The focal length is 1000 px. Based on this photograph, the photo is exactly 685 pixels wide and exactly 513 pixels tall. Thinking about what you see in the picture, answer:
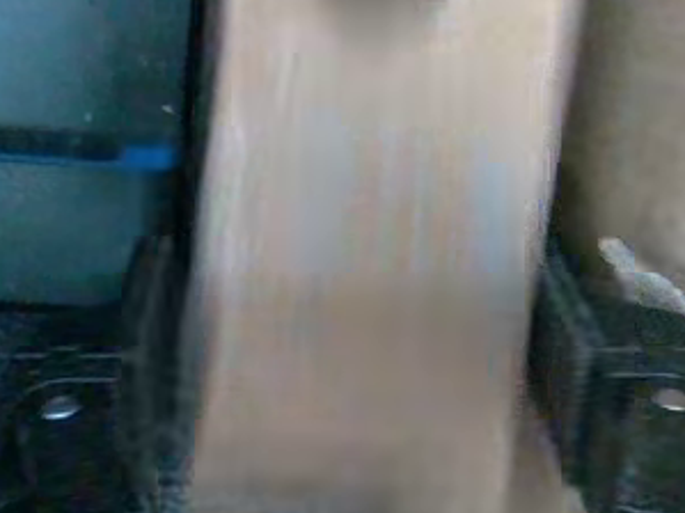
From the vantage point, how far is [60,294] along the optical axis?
0.787ft

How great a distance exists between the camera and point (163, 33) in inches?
9.10

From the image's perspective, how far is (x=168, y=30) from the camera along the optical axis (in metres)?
0.23

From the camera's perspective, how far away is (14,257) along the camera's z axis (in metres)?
0.23

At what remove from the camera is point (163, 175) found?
0.769 feet

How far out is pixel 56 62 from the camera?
229 mm

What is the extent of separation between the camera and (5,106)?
0.756ft
